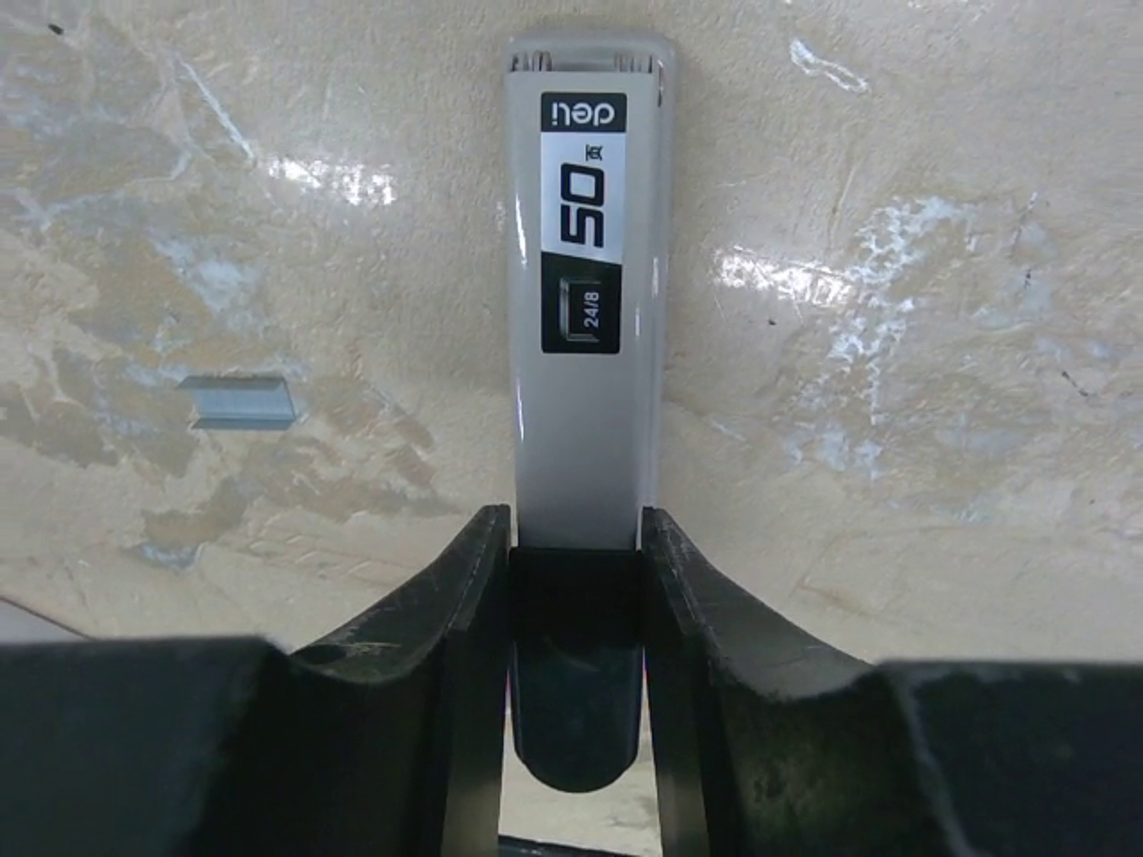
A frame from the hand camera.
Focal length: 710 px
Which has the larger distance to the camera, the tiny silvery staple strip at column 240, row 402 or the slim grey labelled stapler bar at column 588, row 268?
The tiny silvery staple strip
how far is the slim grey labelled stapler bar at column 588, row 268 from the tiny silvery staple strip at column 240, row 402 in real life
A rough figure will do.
About 0.12 meters
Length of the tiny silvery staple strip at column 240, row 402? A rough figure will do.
About 0.03 meters
